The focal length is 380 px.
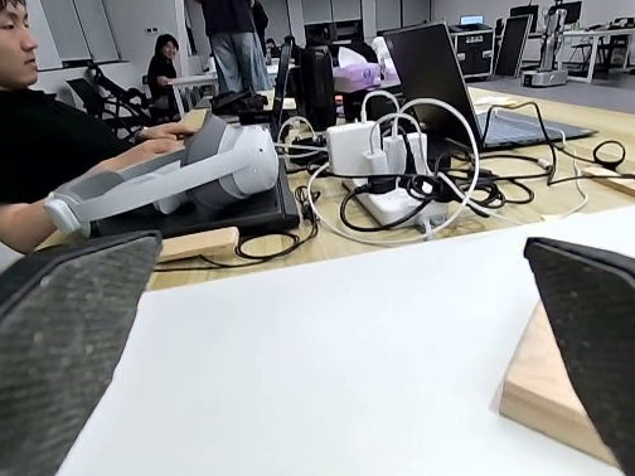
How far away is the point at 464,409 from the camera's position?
22.0cm

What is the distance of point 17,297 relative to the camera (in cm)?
5.7

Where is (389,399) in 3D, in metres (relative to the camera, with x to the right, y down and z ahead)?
(0.045, 0.101, 0.235)

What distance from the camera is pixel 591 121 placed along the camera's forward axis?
2.688 feet

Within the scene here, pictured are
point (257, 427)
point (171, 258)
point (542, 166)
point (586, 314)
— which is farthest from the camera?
point (542, 166)

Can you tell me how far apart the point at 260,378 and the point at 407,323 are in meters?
0.117

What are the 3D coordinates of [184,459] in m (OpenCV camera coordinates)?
(-0.074, 0.124, 0.220)

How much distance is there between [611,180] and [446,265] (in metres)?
0.326

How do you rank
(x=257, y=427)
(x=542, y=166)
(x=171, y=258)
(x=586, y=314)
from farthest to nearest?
(x=542, y=166)
(x=171, y=258)
(x=257, y=427)
(x=586, y=314)

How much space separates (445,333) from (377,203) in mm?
221

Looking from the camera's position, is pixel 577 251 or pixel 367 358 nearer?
pixel 577 251

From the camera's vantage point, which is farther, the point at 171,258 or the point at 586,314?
the point at 171,258

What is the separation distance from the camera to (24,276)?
2.45 inches

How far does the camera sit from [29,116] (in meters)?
0.806

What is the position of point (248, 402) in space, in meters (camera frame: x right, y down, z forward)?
(-0.044, 0.105, 0.249)

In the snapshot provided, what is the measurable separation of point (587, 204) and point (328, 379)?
0.414 meters

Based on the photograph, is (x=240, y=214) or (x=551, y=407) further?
(x=240, y=214)

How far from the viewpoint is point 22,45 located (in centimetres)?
80.5

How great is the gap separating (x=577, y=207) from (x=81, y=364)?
535 mm

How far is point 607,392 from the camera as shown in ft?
0.199

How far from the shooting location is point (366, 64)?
106.3 cm

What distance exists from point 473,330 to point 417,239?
0.155 metres

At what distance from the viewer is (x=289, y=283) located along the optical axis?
1.197ft
